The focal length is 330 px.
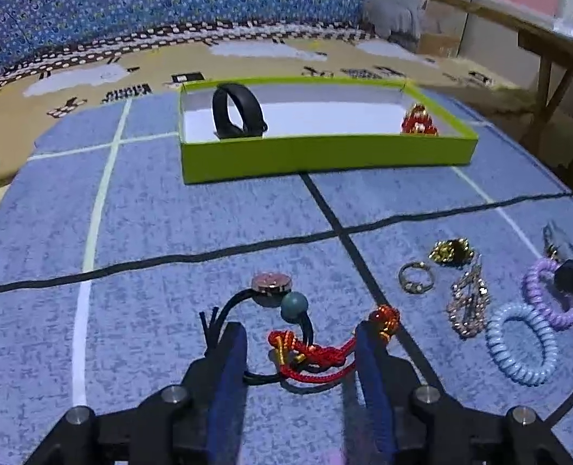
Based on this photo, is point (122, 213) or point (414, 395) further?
point (122, 213)

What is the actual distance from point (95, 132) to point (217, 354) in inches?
12.23

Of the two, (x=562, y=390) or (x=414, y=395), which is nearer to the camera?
(x=414, y=395)

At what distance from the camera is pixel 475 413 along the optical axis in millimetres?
67

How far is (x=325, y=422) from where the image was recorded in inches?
4.78

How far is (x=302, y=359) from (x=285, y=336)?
0.013 meters

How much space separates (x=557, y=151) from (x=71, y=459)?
1301 millimetres

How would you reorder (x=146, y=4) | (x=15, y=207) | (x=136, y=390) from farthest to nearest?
(x=146, y=4)
(x=15, y=207)
(x=136, y=390)

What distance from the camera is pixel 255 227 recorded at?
209 millimetres

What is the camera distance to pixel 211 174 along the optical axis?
0.781 feet

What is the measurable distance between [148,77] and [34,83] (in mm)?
423

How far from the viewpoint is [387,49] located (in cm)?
110.5

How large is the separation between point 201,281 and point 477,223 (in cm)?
20.6

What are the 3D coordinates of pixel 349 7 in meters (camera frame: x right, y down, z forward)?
(0.286, -1.076, 1.305)

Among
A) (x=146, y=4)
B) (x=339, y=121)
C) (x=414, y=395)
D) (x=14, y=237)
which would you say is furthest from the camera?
(x=146, y=4)

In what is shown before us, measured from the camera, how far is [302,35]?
1.134 metres

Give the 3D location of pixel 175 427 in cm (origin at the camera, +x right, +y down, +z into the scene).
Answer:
(-2.7, 4.5, 6.5)

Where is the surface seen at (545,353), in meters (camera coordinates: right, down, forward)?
(0.153, 0.071, 0.144)

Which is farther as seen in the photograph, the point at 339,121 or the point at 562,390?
the point at 339,121

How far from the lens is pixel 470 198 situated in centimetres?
25.7

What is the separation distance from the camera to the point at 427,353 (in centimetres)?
14.8

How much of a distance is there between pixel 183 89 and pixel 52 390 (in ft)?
0.990

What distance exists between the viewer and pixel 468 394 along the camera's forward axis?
129 mm
